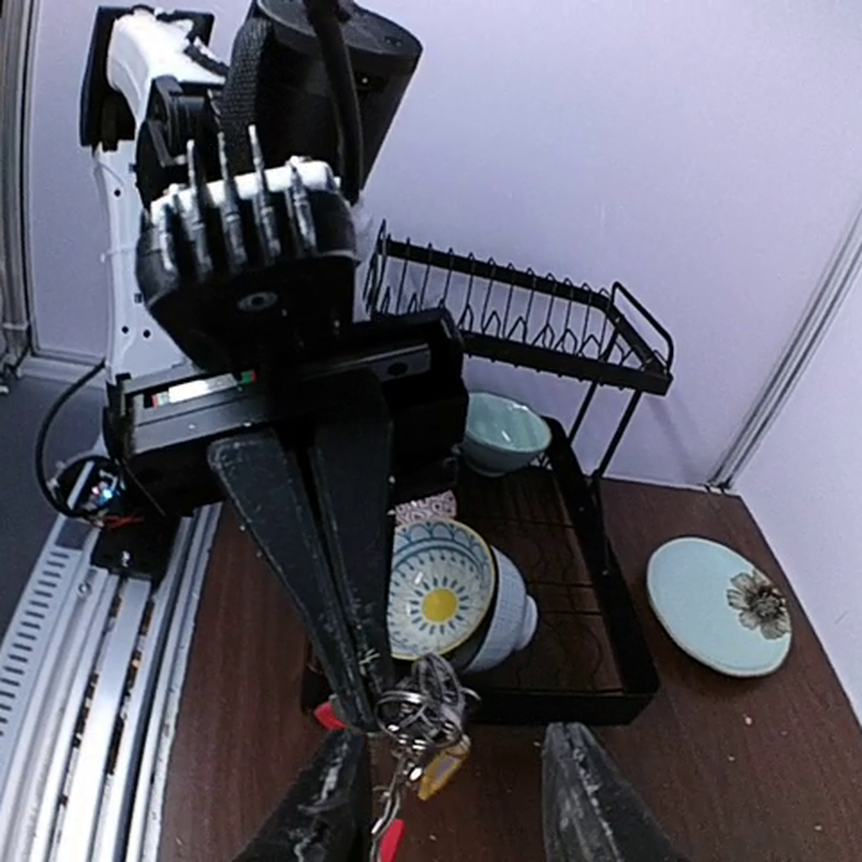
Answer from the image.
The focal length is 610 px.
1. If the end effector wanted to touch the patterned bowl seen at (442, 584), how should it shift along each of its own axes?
0.6 centimetres to the left / 23.8 centimetres down / 35.1 centimetres forward.
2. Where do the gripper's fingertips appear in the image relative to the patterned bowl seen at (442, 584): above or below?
Below.
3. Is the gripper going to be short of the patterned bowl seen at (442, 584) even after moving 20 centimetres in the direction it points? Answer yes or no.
Yes.
